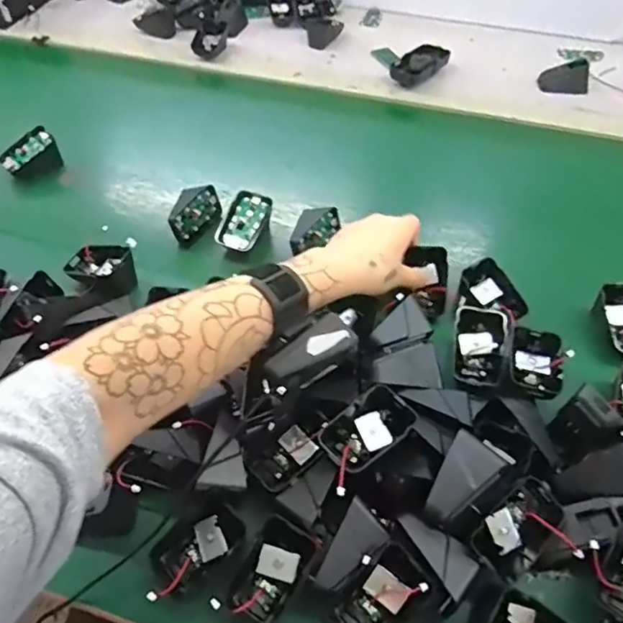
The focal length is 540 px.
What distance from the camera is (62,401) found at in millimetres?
268

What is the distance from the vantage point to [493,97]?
796mm

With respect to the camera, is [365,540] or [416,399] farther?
[416,399]

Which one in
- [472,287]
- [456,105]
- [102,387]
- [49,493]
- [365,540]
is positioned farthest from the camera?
[456,105]

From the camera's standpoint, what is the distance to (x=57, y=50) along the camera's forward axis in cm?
89.8

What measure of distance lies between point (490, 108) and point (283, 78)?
31.6 centimetres

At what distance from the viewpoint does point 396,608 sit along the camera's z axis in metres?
0.365

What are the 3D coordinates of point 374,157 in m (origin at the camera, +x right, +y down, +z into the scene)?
(0.099, -0.243, 0.845)

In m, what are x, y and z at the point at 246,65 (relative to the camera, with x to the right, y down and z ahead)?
(-0.104, -0.393, 0.853)

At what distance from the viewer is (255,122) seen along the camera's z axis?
86.3cm

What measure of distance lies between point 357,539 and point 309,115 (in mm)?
659

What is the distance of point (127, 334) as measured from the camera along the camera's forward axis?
313 mm

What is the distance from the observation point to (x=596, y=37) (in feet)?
3.033

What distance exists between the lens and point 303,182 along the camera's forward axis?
874 mm

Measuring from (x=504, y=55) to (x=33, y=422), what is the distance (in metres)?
0.894

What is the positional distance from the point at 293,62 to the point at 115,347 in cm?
70.2

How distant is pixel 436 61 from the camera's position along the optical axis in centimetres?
78.5

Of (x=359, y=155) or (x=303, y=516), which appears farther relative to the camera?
(x=359, y=155)

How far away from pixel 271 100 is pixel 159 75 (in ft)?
0.662

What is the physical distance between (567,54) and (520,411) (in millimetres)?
720

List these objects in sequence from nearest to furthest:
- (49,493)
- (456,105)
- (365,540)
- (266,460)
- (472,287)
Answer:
(49,493)
(365,540)
(266,460)
(472,287)
(456,105)

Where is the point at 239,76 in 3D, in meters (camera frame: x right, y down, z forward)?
(-0.112, -0.367, 0.837)

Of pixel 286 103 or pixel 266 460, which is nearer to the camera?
pixel 266 460
